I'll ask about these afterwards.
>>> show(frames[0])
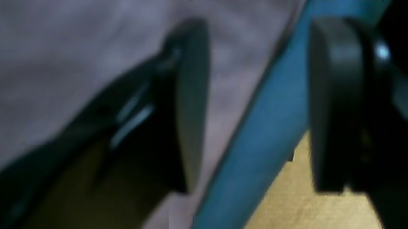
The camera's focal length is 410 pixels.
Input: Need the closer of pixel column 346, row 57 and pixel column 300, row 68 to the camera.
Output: pixel column 346, row 57
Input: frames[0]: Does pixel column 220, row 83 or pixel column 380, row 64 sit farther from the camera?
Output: pixel column 220, row 83
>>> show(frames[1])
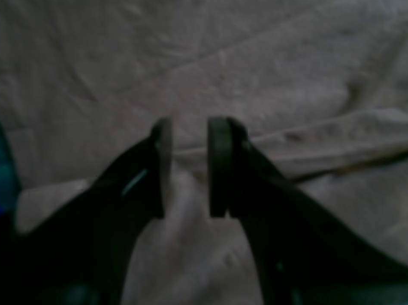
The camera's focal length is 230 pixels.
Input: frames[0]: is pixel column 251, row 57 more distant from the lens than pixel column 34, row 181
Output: Yes.
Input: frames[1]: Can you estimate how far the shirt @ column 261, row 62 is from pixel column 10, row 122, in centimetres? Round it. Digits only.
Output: 19
